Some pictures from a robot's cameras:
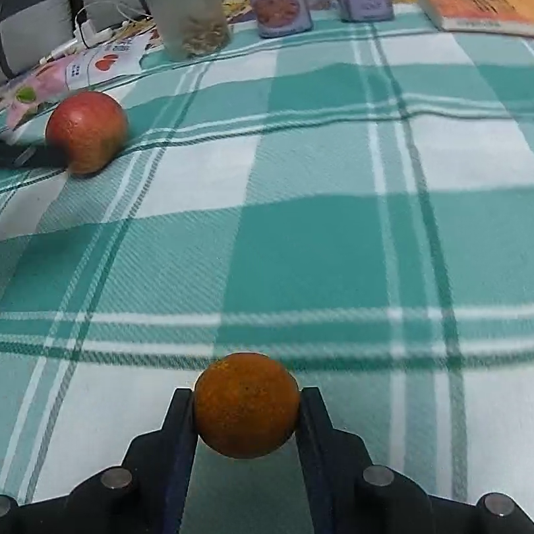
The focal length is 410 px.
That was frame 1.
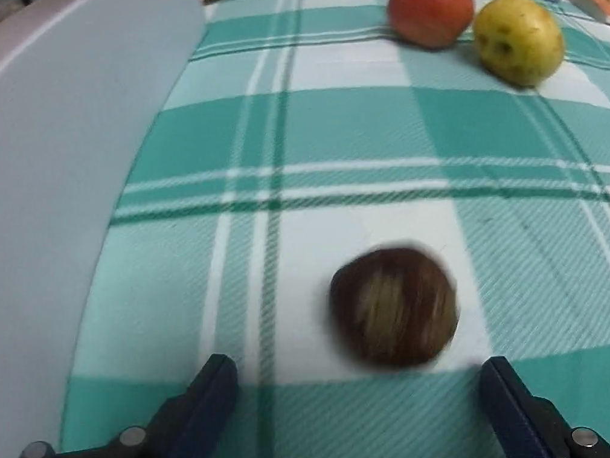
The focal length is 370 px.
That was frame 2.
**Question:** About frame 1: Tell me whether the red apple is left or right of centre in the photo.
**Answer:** left

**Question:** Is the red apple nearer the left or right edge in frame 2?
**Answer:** right

